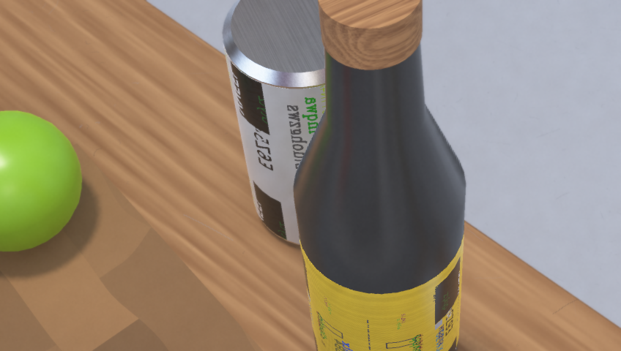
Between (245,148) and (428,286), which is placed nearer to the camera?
(428,286)

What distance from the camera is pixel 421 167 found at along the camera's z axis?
37.9cm

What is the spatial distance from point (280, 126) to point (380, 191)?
0.12 meters

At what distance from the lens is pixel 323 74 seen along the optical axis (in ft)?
1.53

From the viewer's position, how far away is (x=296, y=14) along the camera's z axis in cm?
48.6

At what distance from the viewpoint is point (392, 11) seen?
13.02 inches

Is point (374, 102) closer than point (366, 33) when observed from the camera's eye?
No

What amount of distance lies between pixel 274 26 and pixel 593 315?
0.19 meters

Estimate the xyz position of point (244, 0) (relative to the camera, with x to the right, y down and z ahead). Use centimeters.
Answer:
(-2.7, -7.3, 49.4)

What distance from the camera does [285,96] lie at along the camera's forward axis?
473 mm

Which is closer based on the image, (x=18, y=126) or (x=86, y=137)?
(x=18, y=126)

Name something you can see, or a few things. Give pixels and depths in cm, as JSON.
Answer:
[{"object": "bottle", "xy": [379, 191], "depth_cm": 37.8}]

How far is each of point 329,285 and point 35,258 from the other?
0.674 ft

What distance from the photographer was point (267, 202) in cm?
54.5

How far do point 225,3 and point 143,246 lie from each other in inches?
45.28

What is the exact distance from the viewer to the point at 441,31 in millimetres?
1619

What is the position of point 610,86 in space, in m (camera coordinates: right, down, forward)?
(0.390, -0.116, 1.536)

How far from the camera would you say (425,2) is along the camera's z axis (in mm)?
1654
